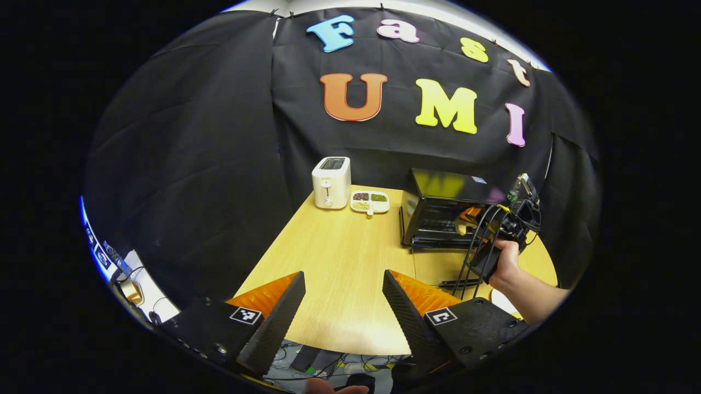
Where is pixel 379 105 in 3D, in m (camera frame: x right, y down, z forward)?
(0.145, -0.507, 0.704)

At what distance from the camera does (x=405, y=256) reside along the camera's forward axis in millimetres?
451

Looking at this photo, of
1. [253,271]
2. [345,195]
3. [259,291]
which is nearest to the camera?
[259,291]

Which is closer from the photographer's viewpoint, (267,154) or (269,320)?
(269,320)

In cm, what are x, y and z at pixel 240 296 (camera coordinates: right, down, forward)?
(-7.6, 7.6, 8.6)

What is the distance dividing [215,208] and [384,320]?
0.690 meters

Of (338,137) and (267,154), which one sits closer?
(267,154)

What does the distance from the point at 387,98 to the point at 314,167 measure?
53.8cm

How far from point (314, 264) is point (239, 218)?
0.461m

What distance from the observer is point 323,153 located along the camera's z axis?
32.53 inches

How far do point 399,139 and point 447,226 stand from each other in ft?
1.713

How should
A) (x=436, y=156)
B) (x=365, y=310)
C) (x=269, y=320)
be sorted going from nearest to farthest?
1. (x=269, y=320)
2. (x=365, y=310)
3. (x=436, y=156)

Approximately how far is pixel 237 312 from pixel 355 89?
895 mm

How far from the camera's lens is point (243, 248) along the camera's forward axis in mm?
684

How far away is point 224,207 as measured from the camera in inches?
22.43

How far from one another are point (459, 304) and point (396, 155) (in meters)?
0.829

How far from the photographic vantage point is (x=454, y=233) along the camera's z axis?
1.487 feet

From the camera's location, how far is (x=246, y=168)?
629 millimetres

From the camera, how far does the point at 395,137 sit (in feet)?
2.541

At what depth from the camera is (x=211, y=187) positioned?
1.642 ft

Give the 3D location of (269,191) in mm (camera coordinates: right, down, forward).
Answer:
(-378, -48, 773)

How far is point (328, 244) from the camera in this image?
483 mm

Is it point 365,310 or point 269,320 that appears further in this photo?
point 365,310
